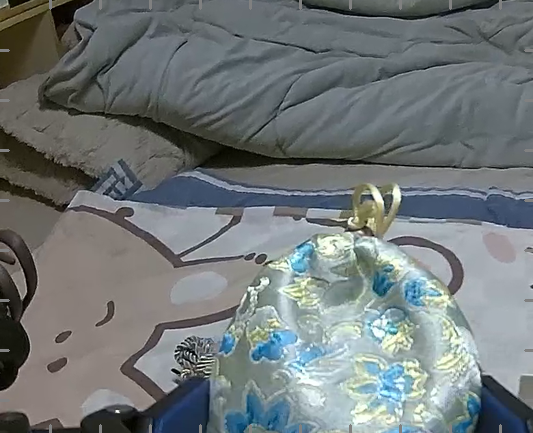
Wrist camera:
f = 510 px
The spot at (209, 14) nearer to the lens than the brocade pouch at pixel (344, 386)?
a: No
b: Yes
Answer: a
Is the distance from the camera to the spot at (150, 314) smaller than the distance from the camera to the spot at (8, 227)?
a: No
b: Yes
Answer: b
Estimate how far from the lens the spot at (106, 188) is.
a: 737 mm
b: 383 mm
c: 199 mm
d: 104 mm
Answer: a
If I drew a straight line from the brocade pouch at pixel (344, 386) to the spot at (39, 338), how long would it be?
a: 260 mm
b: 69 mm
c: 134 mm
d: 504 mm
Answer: d
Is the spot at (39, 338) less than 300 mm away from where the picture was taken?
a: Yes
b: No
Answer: b
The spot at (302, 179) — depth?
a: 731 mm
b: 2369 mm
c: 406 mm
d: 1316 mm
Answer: a
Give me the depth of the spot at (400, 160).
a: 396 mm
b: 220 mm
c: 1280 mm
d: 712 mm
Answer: d
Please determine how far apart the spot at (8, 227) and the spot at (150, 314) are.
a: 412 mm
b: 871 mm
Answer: a
